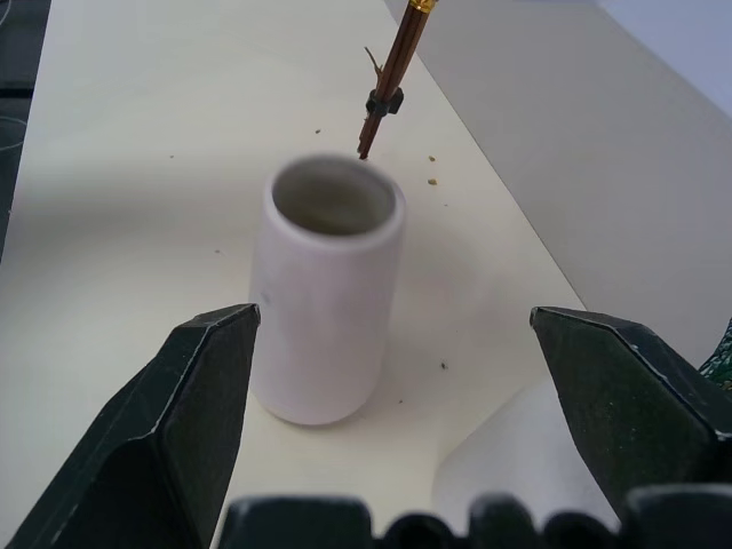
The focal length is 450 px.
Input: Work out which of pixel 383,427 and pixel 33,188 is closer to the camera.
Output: pixel 383,427
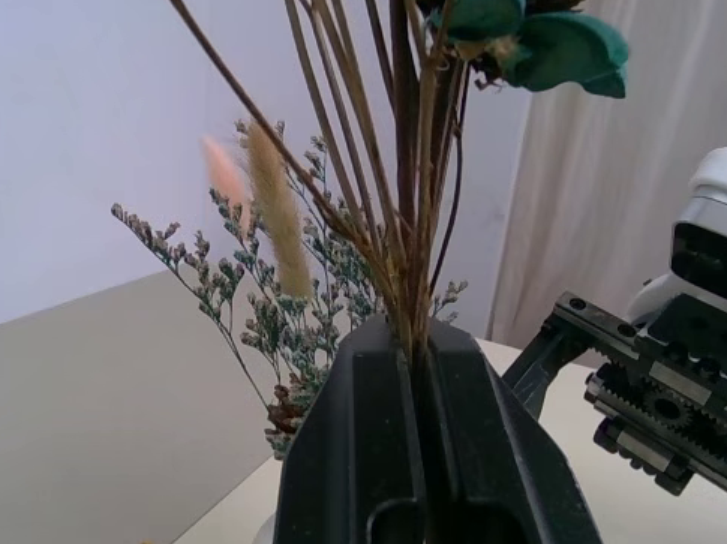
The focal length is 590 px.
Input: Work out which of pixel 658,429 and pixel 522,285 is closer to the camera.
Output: pixel 658,429
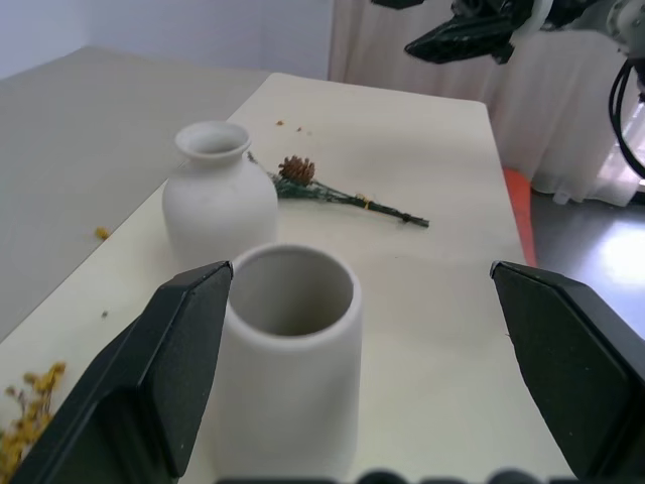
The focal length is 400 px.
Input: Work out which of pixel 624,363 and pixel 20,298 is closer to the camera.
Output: pixel 624,363
